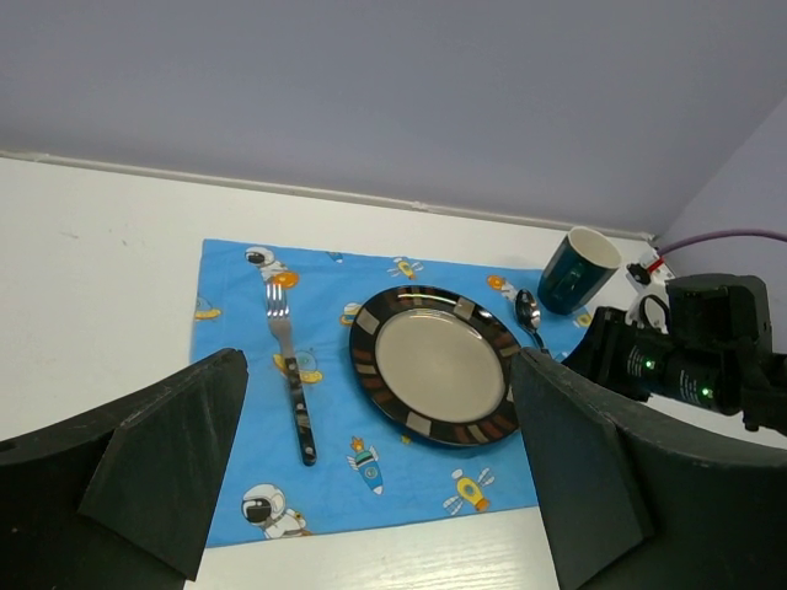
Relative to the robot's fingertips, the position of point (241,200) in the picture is higher.
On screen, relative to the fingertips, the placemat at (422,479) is lower.
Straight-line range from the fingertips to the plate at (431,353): 42.6 cm.
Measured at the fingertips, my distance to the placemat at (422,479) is 35.2 cm.
